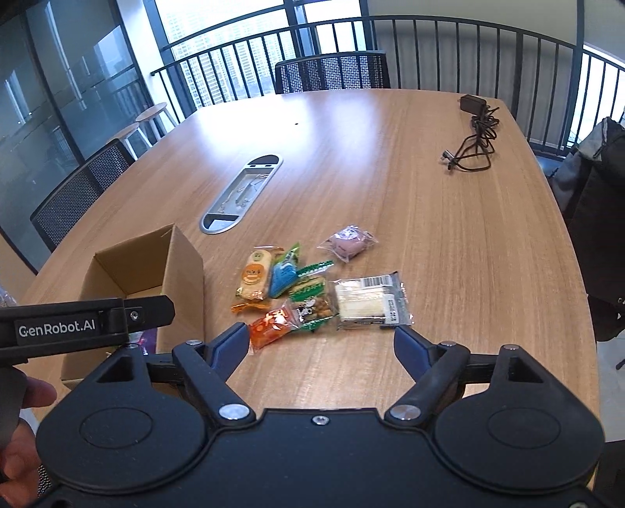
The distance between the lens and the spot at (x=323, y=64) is 37 in.
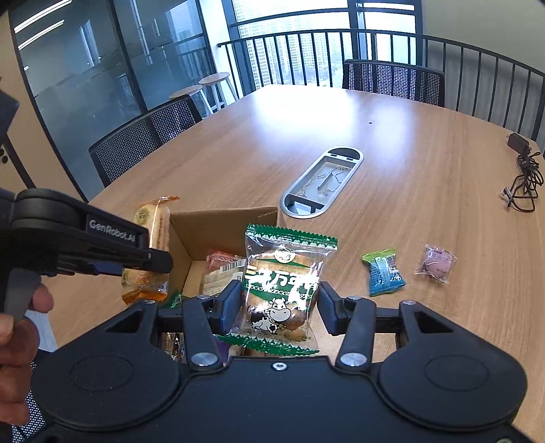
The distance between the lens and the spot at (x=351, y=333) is 3 in.
